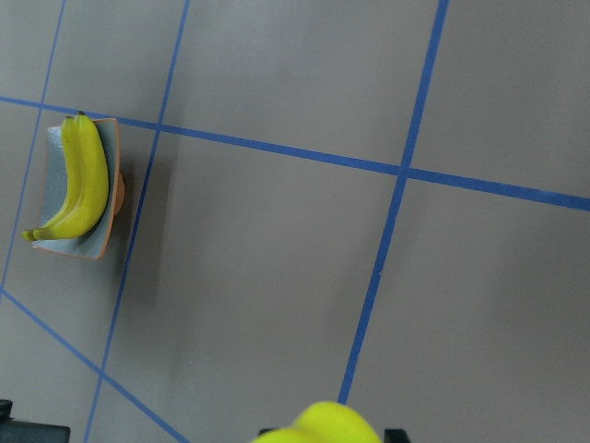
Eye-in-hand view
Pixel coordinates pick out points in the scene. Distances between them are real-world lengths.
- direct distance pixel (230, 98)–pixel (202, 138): 0.07 m
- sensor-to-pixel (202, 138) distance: 0.59 m
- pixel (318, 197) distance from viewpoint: 0.47 m
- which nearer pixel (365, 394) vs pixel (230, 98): Pixel (365, 394)
